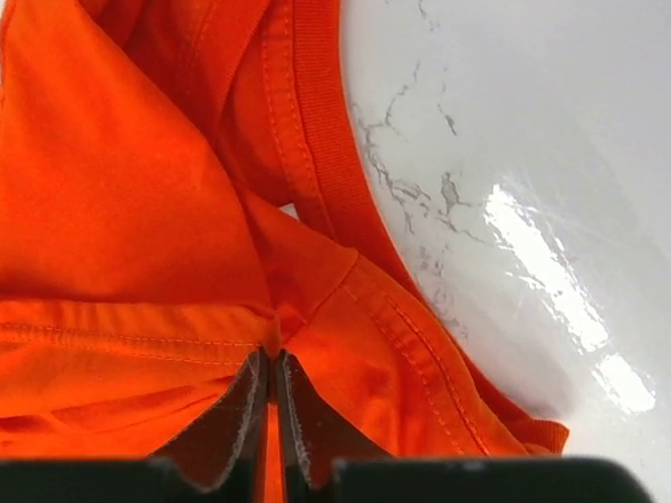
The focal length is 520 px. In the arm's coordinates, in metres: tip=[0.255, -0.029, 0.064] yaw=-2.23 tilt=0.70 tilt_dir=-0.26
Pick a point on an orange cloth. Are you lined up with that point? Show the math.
Orange cloth: at (71, 276)
Where the gripper would land, going straight down: (300, 333)
Gap right in the image: about -0.088 m
Gap up in the image: about 0.015 m
Image right, in the arm's axes = (cos(yaw), sin(yaw)) = (cos(-2.23), sin(-2.23)) = (-0.612, -0.790)
Image up, in the arm's axes = (-sin(yaw), cos(yaw)) = (0.790, -0.612)
Move = gap right * image right + gap up * image up = -0.088 * (-0.612, -0.790) + 0.015 * (0.790, -0.612) = (0.066, 0.060) m
Goal = tip + move = (0.255, -0.029) + (0.066, 0.060) = (0.321, 0.031) m
Length of the move = sqrt(0.066^2 + 0.060^2) = 0.089 m
Lined up (within 0.02 m)? 0.089 >= 0.02, so no
